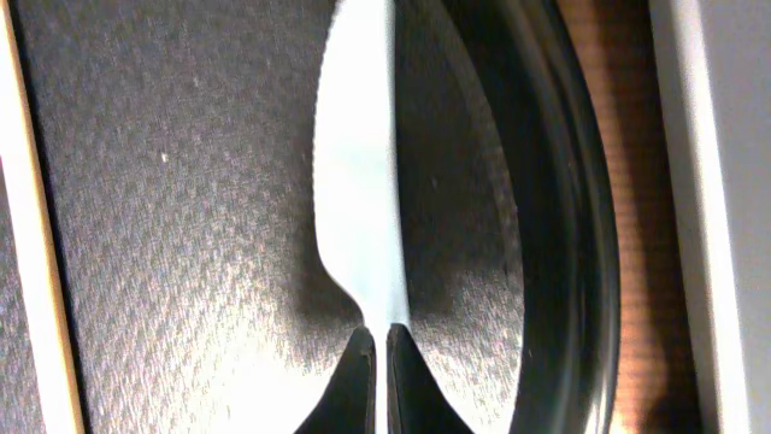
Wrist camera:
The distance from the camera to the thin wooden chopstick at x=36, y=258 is 10.9 centimetres.
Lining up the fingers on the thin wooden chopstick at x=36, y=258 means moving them 9.7 centimetres to the left and 1.5 centimetres up.
